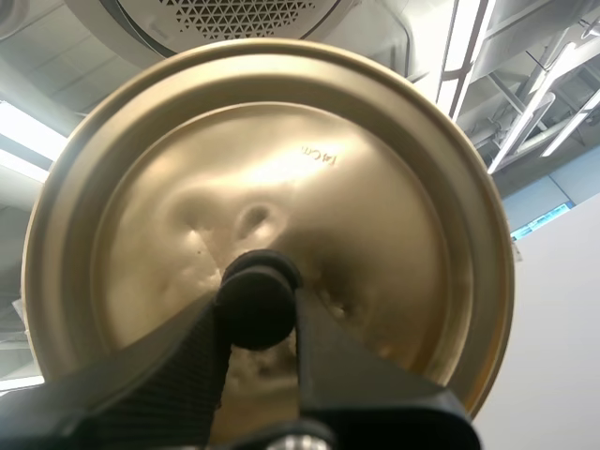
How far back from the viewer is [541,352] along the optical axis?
18.29 inches

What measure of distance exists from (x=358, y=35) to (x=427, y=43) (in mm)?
249

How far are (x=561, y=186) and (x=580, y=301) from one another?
118.93 inches

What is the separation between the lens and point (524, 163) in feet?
9.28

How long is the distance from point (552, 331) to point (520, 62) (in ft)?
5.47

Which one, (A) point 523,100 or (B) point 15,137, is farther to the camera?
(A) point 523,100

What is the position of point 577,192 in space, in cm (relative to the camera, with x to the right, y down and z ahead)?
(212.9, -24.5, 283.2)

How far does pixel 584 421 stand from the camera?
1.417 feet

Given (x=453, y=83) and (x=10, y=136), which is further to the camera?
(x=453, y=83)

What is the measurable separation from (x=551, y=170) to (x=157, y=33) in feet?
10.35

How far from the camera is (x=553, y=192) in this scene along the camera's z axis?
2.81m

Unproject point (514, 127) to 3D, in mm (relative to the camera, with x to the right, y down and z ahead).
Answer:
(1004, -464, 1749)

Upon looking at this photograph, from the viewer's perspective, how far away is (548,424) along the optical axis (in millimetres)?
451

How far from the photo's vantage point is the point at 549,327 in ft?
1.51

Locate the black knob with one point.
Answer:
[258, 298]

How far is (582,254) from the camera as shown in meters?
0.43

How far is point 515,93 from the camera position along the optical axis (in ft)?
5.87

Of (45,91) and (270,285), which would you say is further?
(45,91)
